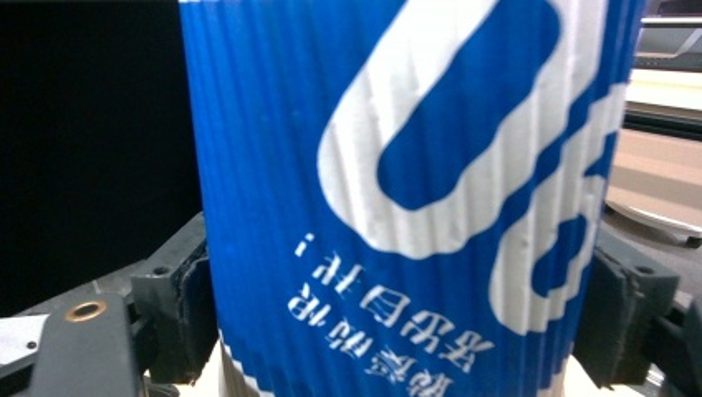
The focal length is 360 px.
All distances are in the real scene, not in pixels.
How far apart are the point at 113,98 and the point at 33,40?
0.203 metres

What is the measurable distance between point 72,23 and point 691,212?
6.147 ft

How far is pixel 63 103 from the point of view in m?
0.937

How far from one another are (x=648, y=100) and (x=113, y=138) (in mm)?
1622

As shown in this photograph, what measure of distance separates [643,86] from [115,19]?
155.1 centimetres

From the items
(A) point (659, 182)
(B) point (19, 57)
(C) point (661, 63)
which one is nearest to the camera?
(B) point (19, 57)

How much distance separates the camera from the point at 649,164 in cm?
118.6

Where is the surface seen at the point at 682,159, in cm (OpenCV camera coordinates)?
(104.5, -12.1, 112.2)

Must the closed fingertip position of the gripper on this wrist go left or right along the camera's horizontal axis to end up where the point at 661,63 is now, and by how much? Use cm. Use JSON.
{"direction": "right", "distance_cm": 113.6}

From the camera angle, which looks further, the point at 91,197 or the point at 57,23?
the point at 91,197

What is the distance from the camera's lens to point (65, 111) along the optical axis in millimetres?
945

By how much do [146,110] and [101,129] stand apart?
0.134 metres

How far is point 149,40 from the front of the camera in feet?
3.350

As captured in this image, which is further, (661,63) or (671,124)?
(661,63)

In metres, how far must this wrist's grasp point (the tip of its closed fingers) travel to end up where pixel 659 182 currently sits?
1.479

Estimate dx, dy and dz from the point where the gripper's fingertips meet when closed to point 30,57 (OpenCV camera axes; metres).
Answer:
(-0.777, -0.346, 0.748)

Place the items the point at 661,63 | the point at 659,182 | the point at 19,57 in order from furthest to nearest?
the point at 661,63 > the point at 659,182 > the point at 19,57

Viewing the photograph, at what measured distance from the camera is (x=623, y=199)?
4.185 ft

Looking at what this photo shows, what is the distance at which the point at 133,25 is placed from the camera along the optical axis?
3.218 feet

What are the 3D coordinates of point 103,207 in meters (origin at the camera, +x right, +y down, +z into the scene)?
(-0.761, 0.029, 1.102)

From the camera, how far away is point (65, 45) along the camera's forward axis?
898mm

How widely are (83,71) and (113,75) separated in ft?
0.225

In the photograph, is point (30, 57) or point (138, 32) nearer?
point (30, 57)

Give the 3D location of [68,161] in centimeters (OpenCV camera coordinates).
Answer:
(-78.3, -10.3, 99.3)

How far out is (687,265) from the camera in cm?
145.7

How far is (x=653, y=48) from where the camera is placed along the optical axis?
1.557m
